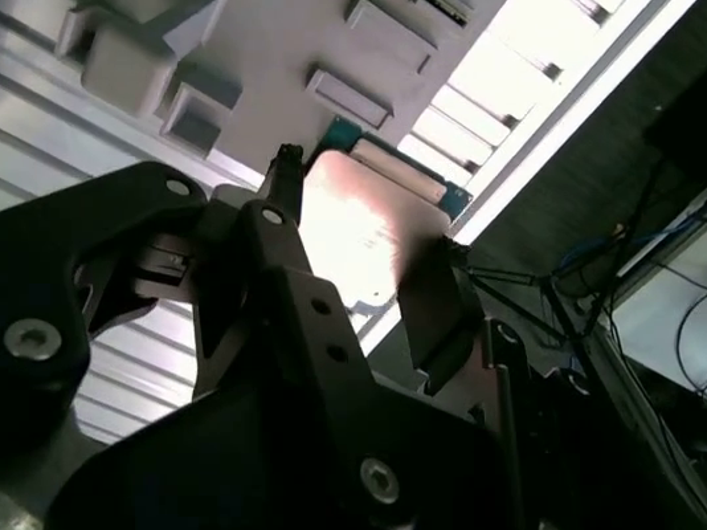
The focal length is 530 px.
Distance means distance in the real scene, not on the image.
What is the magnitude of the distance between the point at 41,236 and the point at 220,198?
45 mm

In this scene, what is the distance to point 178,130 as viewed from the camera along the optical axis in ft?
1.052

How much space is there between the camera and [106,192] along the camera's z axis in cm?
9.2

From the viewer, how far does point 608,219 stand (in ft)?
4.556

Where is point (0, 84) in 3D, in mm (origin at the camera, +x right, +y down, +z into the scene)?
(-239, -122, 337)

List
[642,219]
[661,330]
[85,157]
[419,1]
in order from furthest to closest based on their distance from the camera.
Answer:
[661,330] → [642,219] → [85,157] → [419,1]

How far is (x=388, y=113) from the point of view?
1.110 ft

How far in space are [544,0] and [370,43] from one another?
10.7 cm

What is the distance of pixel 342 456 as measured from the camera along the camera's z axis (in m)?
0.062

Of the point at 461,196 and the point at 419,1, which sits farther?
the point at 419,1

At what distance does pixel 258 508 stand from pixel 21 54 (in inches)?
14.77

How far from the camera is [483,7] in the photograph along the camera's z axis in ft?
1.026

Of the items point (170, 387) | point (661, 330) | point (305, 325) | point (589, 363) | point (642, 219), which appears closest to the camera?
point (305, 325)

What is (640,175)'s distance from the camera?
1317 mm

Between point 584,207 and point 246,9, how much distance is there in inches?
48.91

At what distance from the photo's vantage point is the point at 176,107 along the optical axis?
0.998ft

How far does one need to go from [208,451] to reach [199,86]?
11.13 inches

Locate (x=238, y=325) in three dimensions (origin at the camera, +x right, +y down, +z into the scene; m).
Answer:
(-0.020, 0.011, 0.092)

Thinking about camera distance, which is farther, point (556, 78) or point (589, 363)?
point (589, 363)

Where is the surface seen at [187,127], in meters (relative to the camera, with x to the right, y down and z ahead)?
(-0.106, -0.087, 0.328)

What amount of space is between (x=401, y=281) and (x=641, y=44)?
282 mm

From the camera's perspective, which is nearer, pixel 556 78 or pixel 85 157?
pixel 556 78

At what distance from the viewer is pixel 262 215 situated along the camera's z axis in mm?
106
